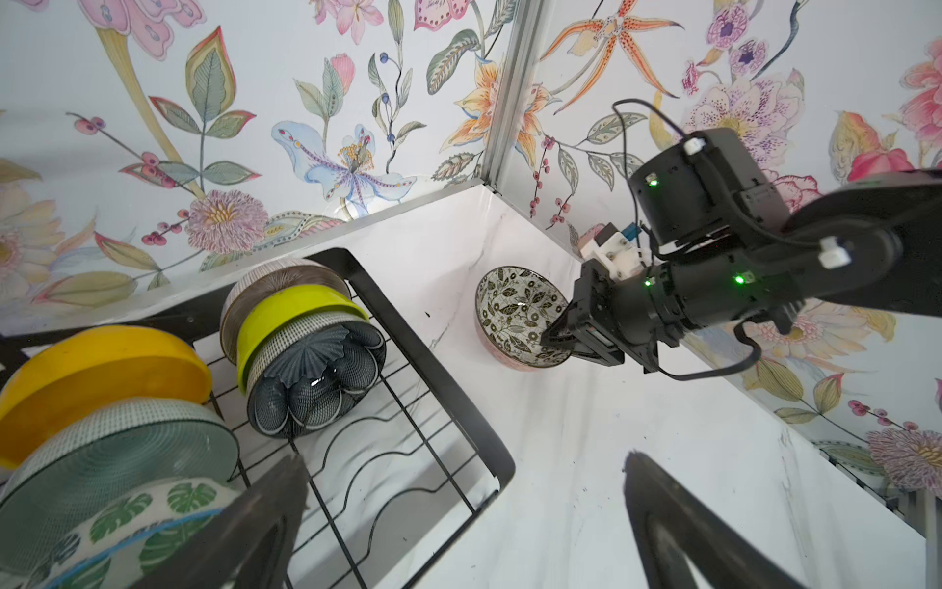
What's the depth of the patterned bowl seen at (518, 301) in this frame?
~40.9cm
In this wrist-cam shot, is the glossy yellow bowl seen at (116, 362) on the left or the right side of the fingers?
Left
Determine the left-right offset of the patterned bowl seen at (518, 301) from the fingertips.
Right by 6.9cm
